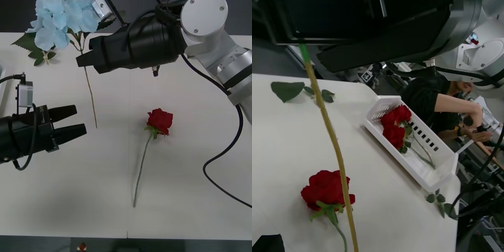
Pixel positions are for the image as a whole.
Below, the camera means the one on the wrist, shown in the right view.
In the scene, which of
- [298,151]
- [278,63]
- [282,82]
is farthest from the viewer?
[278,63]

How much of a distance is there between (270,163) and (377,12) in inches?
13.75

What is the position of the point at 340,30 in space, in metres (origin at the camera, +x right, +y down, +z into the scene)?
(-0.021, -0.055, 0.121)

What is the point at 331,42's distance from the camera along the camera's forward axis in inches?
4.74

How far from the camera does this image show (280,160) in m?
0.400

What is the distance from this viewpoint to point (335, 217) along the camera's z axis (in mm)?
366

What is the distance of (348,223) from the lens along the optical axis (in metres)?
0.392

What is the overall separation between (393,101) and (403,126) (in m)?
0.114

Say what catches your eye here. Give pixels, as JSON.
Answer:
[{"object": "stem", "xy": [331, 133]}]

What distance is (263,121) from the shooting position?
0.449 meters

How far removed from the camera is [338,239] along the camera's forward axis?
350 millimetres

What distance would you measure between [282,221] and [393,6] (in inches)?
13.03

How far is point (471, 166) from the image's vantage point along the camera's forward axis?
3.695 metres

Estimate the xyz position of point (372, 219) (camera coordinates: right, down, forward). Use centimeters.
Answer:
(-1.2, 20.7, 44.1)

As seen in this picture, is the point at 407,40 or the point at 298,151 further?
the point at 298,151

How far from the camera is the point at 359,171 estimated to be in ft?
1.771

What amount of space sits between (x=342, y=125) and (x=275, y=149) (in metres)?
0.267

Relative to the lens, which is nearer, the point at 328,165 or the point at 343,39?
the point at 343,39
